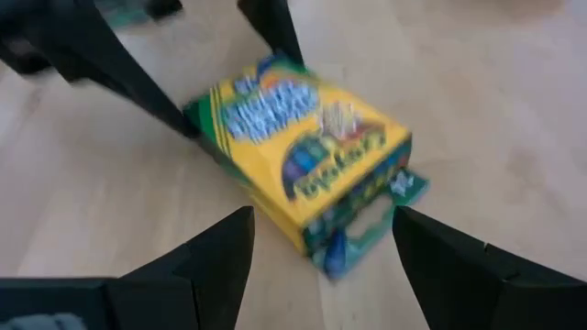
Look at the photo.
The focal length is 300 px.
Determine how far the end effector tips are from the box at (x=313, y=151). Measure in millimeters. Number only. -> 39
